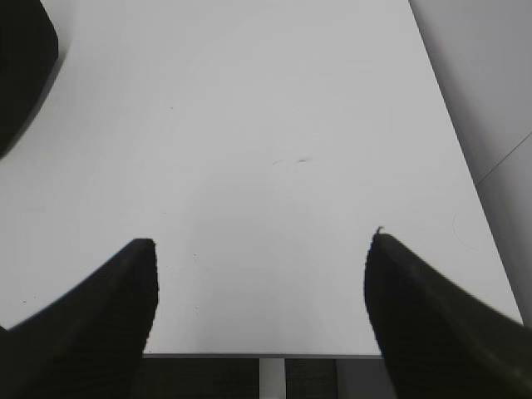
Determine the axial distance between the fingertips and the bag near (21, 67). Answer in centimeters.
25.3 centimeters.

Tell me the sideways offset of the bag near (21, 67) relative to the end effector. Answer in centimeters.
Left: 19.4 centimeters.

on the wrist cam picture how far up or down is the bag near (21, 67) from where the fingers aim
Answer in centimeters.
Up: 2.1 centimeters.

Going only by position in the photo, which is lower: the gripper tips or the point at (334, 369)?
The point at (334, 369).

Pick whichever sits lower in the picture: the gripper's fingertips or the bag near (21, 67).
The gripper's fingertips.

